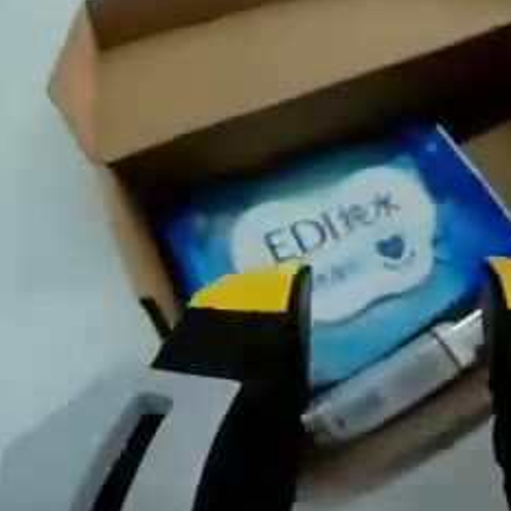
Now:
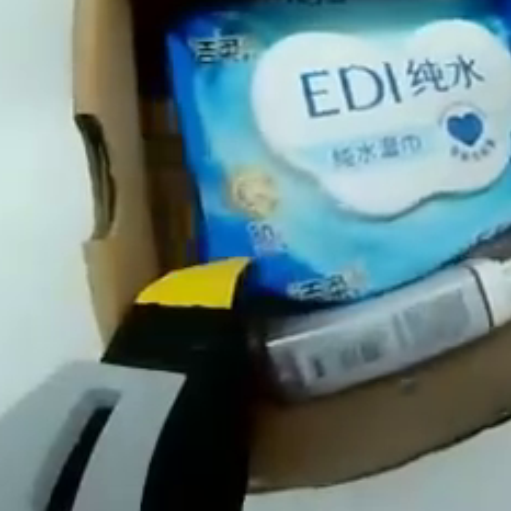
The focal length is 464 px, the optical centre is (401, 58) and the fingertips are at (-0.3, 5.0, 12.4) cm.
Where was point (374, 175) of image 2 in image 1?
[330, 293]
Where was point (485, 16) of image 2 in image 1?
[394, 157]
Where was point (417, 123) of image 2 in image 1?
[354, 252]
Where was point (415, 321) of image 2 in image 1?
[402, 376]
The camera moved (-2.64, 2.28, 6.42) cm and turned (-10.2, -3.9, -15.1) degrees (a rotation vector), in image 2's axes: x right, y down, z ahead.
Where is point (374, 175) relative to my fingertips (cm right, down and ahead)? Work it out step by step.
Match in image 1: (330, 293)
Lens distortion: too large to triangulate
Estimated depth: about 15.5 cm
Right of the camera = (x - centre x) * depth / focal length = (374 - 401) * 15.5 / 464 = -0.9 cm
Down from the camera = (y - centre y) * depth / focal length = (175 - 58) * 15.5 / 464 = 3.9 cm
Offset = (right, down, depth) - fingertips = (-0.9, 3.9, 15.5) - (-0.3, 5.0, 12.4) = (-0.6, -1.1, 3.1) cm
Between the fingers? no
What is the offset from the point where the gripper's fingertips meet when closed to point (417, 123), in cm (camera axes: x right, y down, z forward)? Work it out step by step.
Match in image 1: (354, 252)
Lens distortion: too large to triangulate
Estimated depth: about 16.8 cm
Right of the camera = (x - centre x) * depth / focal length = (417 - 401) * 16.8 / 464 = 0.6 cm
Down from the camera = (y - centre y) * depth / focal length = (123 - 58) * 16.8 / 464 = 2.4 cm
Offset = (right, down, depth) - fingertips = (0.6, 2.4, 16.8) - (-0.3, 5.0, 12.4) = (0.9, -2.6, 4.4) cm
Between the fingers? no
